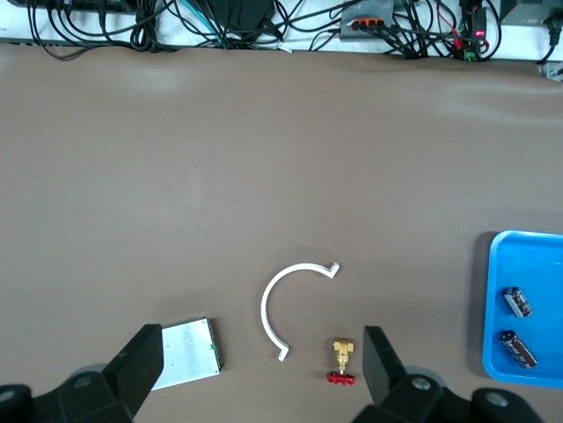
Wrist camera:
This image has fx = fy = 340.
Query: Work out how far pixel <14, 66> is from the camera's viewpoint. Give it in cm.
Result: 66.6 cm
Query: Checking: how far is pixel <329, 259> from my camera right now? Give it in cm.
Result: 63.0 cm
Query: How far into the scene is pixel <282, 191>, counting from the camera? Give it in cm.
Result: 64.0 cm
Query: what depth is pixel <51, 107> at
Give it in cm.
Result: 66.0 cm
